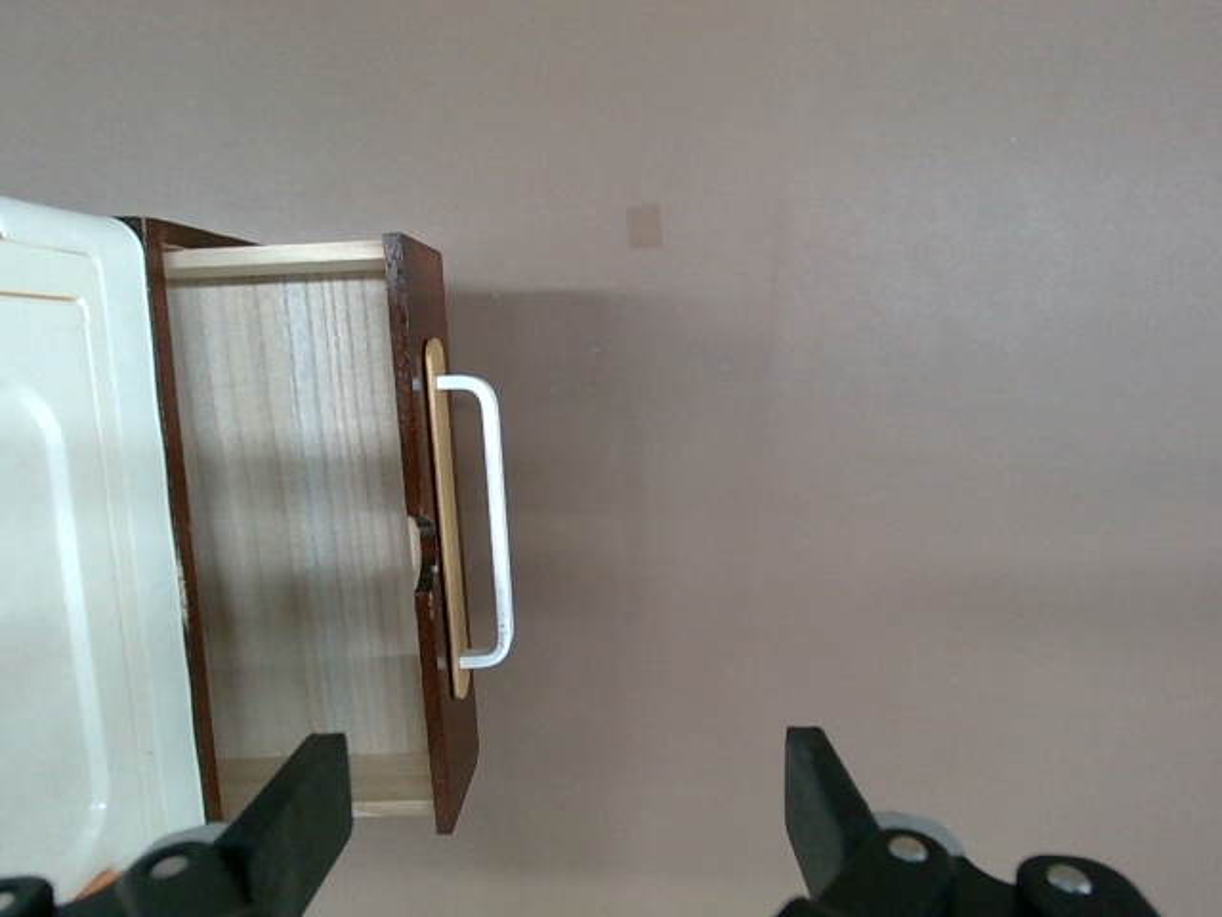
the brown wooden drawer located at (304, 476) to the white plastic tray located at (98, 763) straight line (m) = 0.16
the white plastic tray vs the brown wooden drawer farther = brown wooden drawer
